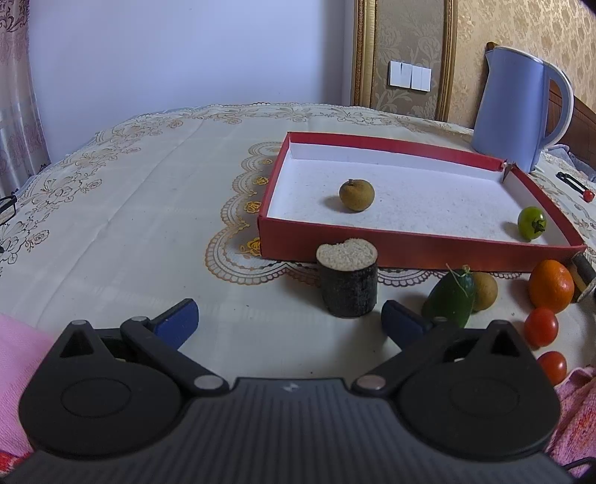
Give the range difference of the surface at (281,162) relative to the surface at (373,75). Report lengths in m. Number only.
-0.502
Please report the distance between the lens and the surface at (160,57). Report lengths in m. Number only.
0.709
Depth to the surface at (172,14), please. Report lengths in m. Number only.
0.627
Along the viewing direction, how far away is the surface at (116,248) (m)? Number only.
0.192
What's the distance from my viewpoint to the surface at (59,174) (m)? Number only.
0.325
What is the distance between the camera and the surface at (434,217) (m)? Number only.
0.229
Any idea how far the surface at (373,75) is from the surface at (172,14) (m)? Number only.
0.699
